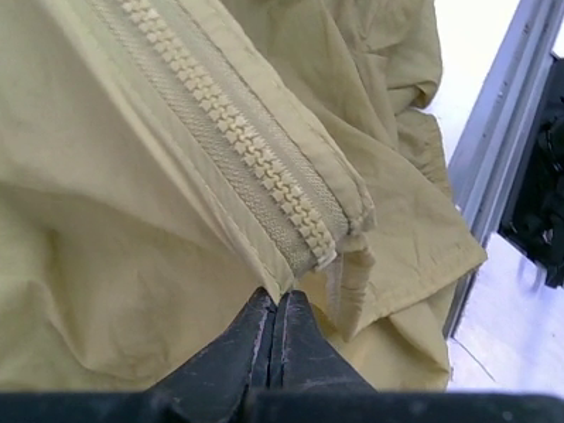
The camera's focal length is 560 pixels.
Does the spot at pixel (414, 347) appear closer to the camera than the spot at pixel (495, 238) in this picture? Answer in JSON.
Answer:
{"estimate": true}
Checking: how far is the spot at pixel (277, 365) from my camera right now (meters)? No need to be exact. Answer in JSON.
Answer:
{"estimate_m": 0.09}
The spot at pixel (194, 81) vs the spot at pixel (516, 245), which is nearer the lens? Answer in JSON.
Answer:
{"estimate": "spot at pixel (194, 81)"}
